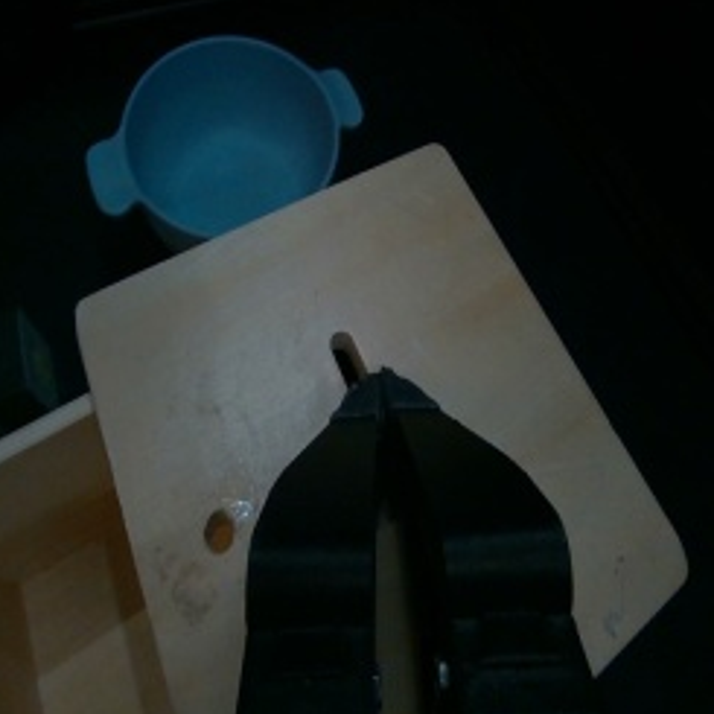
the spot at (365, 601) distance to camera (centimetres):
7.0
the spot at (252, 671) z-depth (centimetres):
6.6
the spot at (252, 671) to the spot at (528, 630) straight line (centimetres):
4.2
closer: the spot at (354, 584) or the spot at (333, 467):
spot at (354, 584)
